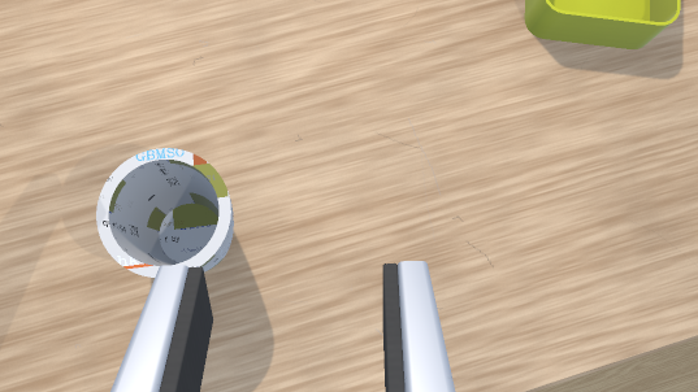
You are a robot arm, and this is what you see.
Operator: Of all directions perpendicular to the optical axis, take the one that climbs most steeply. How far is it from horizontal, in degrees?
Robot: 10°
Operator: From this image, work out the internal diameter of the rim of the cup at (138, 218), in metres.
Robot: 0.044 meters
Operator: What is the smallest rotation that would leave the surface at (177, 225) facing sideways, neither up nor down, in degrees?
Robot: 90°
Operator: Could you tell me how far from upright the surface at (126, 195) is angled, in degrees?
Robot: 3°
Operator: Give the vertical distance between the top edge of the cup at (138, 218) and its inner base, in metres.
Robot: 0.073 meters
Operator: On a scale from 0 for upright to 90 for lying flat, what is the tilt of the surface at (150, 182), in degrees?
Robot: 4°
